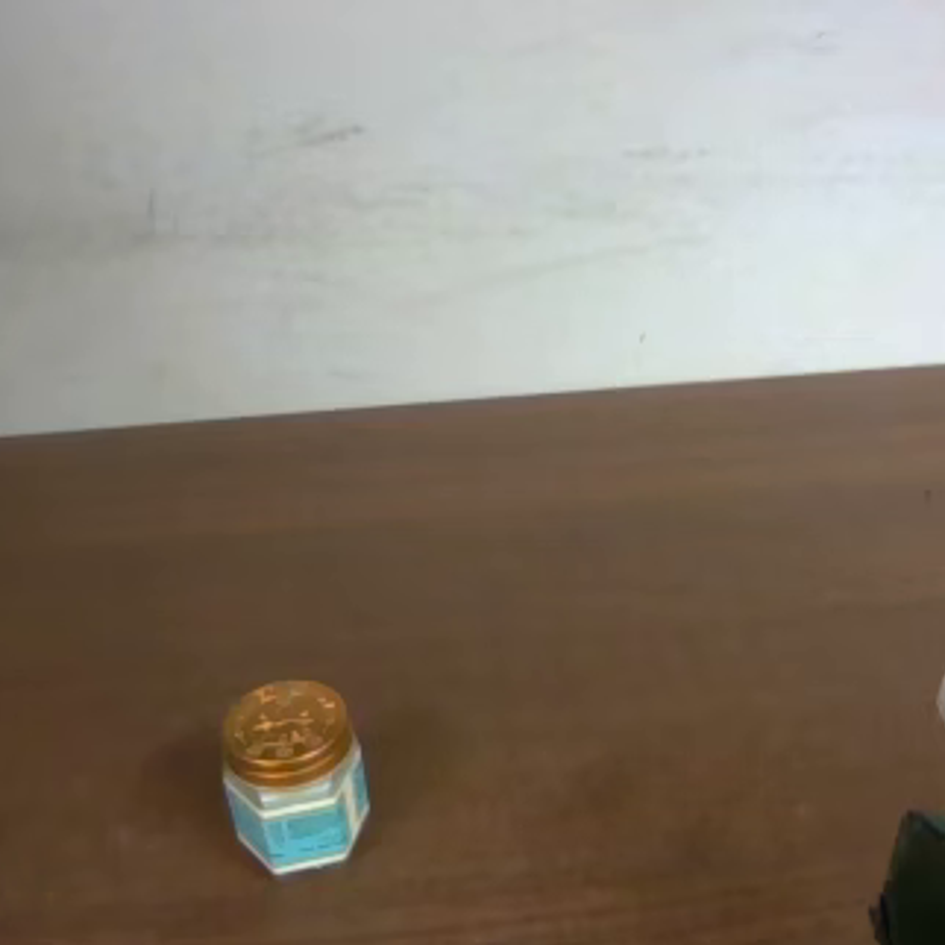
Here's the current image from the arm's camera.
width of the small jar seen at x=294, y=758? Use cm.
4.2 cm or so.

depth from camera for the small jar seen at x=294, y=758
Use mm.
I'd estimate 280 mm.

